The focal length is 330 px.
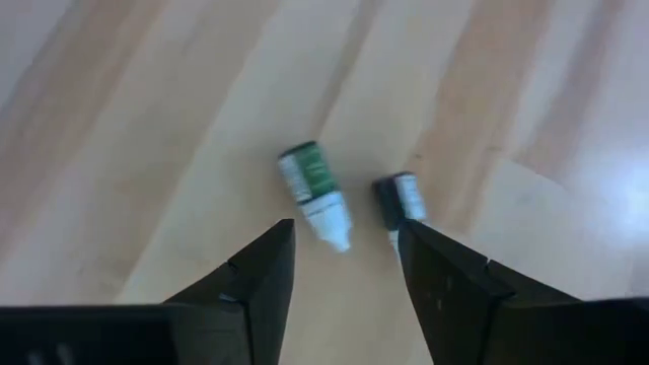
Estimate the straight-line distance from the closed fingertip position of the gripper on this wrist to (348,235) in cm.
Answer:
4.4

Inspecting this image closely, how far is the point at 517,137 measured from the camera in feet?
0.571

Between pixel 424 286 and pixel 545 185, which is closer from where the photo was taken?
pixel 424 286

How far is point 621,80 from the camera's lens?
19.0 cm

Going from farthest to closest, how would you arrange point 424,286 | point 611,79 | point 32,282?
point 611,79 > point 32,282 > point 424,286

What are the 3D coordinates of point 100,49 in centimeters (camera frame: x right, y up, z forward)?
(-9.8, 5.9, 14.5)

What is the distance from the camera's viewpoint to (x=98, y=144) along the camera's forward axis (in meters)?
0.140

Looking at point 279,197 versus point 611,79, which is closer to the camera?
point 279,197

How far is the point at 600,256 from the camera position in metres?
0.174

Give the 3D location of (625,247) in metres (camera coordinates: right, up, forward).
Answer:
(0.163, -0.036, 0.177)

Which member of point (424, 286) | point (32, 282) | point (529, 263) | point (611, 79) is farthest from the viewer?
point (611, 79)

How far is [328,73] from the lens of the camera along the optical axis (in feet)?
0.528

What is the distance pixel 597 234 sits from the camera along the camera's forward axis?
0.175 metres

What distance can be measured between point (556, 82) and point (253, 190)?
0.574ft

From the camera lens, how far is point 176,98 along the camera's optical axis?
0.485ft

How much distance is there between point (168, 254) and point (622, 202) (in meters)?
0.234

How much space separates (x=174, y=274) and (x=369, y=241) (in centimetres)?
8.6

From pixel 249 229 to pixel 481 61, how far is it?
148 mm

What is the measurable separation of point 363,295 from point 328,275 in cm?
1.9

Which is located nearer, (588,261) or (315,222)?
(315,222)

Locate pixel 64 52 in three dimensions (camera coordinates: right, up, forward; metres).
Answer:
(-0.113, 0.056, 0.142)

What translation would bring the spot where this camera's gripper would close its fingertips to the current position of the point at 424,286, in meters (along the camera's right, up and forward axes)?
(0.018, -0.011, -0.017)

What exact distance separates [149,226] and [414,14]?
0.165 m

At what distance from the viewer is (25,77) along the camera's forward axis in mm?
139

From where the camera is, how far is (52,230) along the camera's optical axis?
0.134 meters

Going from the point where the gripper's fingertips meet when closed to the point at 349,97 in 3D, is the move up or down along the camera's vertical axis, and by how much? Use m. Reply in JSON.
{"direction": "up", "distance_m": 0.059}

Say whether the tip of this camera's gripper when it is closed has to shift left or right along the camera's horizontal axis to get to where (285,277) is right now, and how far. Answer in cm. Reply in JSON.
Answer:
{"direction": "left", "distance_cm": 2.1}
